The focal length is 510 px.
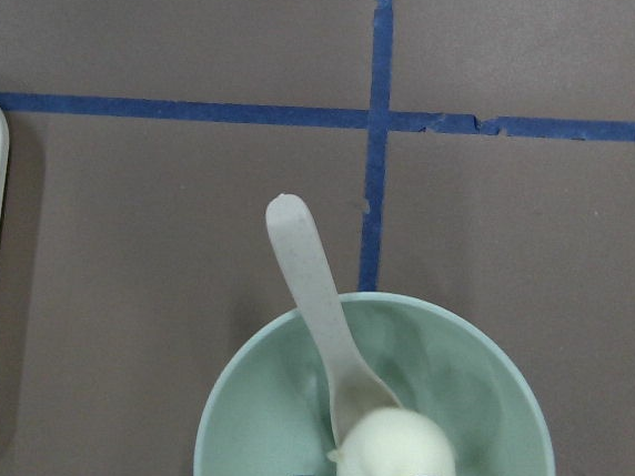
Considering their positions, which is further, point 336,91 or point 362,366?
point 336,91

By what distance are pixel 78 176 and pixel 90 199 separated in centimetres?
1.4

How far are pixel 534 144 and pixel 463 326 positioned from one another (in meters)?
0.11

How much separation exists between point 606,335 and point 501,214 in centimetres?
7.5

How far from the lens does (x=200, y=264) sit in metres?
0.26

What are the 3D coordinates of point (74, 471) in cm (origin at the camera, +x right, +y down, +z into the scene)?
(-12.3, 11.8, 26.2)

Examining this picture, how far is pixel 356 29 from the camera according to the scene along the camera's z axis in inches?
10.25

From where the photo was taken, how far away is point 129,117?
0.883 ft

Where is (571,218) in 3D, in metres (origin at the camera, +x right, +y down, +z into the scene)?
(0.122, -0.010, 0.247)

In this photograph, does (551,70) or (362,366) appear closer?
(362,366)

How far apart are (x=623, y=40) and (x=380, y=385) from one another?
0.20 metres

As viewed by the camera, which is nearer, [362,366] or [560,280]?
[362,366]

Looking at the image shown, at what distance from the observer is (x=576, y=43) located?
250 mm

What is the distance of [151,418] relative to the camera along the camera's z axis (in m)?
0.26

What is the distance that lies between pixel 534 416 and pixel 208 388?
0.15m

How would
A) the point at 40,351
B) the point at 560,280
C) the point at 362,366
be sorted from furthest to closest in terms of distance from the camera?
1. the point at 40,351
2. the point at 560,280
3. the point at 362,366

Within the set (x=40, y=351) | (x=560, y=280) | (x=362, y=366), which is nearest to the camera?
(x=362, y=366)

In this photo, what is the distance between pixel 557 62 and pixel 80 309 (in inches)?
10.66

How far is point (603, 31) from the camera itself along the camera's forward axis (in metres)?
0.25

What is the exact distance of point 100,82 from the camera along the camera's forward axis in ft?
0.89

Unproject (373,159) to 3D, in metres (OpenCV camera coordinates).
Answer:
(0.028, -0.040, 0.256)

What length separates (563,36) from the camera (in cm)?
25.1

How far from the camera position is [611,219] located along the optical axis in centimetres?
24.5
